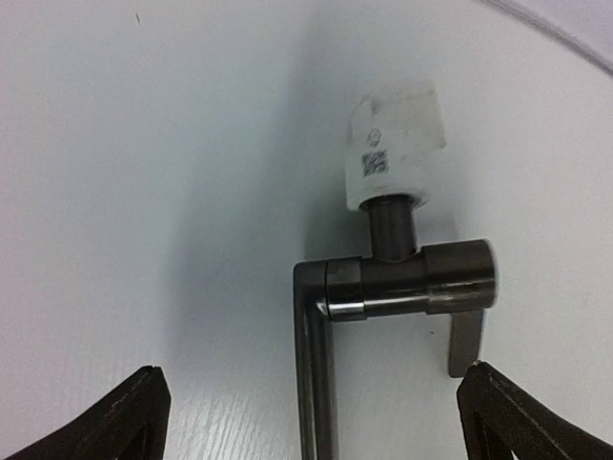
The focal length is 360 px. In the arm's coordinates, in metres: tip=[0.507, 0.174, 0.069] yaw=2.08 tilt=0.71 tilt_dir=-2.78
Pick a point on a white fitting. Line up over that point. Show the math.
White fitting: pixel (392, 165)
Going straight down, the gripper lands at: (304, 360)
Error right in the picture ≈ 0.032 m
Error up in the picture ≈ 0.076 m
Picture right, in the arm's axes = (cos(yaw), sin(yaw)) = (cos(2.08), sin(2.08)) = (-0.487, 0.873)
Picture up, in the arm's axes = (-sin(yaw), cos(yaw)) = (-0.873, -0.487)
Move = error right × picture right + error up × picture up = 0.032 × (-0.487, 0.873) + 0.076 × (-0.873, -0.487) = (-0.082, -0.009) m
New position = tip + move = (0.507, 0.174) + (-0.082, -0.009) = (0.425, 0.165) m
Length of the move = √((-0.082)² + (-0.009)²) = 0.082 m
Already lined up (within 0.02 m)? 0.082 ≥ 0.02, so no
